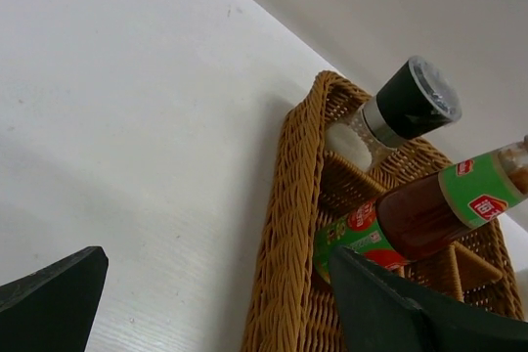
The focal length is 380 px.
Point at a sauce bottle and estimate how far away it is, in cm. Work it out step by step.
Position in the image: (416, 219)
Opposite edges: (423, 178), (451, 242)
Span in the image = √((451 - 423)² + (242 - 178)²) = 70 px
Physical span ≈ 4.4 cm
Distance = focal length · physical span / span in the image = 380 · 4.4 / 70 = 23.9 cm
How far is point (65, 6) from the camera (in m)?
0.314
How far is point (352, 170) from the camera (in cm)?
32.7
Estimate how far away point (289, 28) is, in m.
0.550
